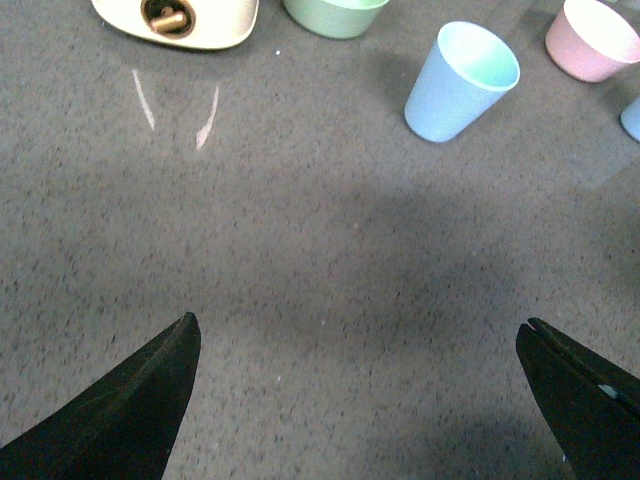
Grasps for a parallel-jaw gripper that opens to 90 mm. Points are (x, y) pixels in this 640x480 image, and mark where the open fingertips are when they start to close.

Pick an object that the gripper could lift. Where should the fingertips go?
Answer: [[417, 51], [503, 110]]

